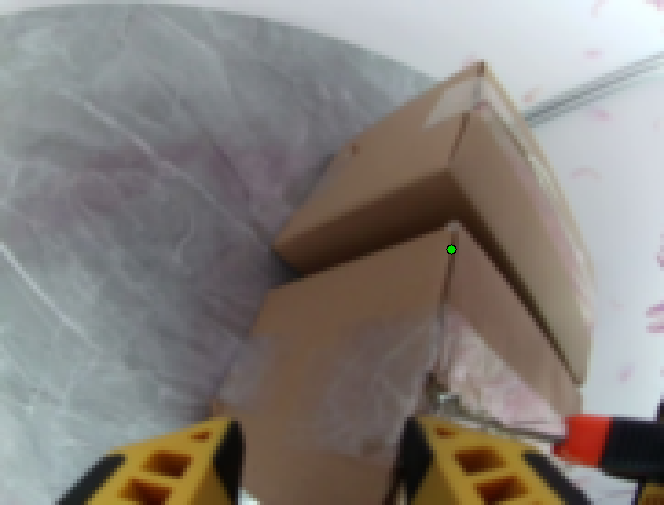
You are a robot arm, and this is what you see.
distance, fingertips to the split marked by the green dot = 7.9cm
